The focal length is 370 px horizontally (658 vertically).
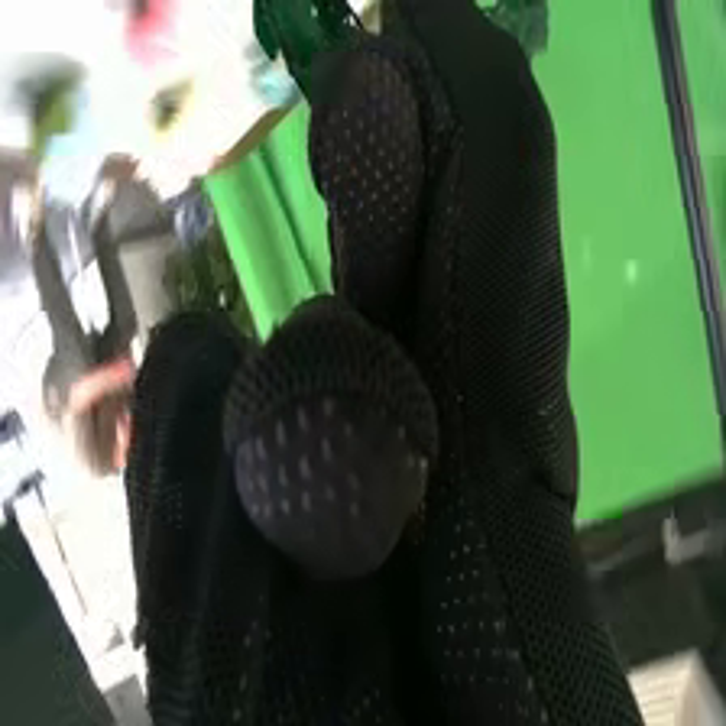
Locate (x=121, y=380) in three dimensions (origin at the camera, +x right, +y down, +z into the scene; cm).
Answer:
(-139.9, 6.6, 207.5)

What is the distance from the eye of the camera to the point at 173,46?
0.258m

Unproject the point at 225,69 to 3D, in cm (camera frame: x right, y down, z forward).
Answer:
(-11.9, -13.7, 30.5)

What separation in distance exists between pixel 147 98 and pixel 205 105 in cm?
5.4

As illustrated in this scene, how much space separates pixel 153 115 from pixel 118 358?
220.9 centimetres

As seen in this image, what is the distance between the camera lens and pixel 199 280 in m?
2.965

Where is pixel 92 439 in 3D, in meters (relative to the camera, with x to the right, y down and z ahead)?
(-1.535, 0.249, 2.032)

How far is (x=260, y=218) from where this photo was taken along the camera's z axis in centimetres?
150.9

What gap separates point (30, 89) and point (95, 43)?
0.038 metres

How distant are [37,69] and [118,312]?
235.8 cm

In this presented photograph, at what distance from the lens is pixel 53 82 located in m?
0.219

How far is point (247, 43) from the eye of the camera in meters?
0.301

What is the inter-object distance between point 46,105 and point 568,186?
1267 mm

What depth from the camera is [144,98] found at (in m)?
0.273

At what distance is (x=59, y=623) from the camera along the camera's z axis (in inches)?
30.40

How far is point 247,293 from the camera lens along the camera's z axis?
5.135ft

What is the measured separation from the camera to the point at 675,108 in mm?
412
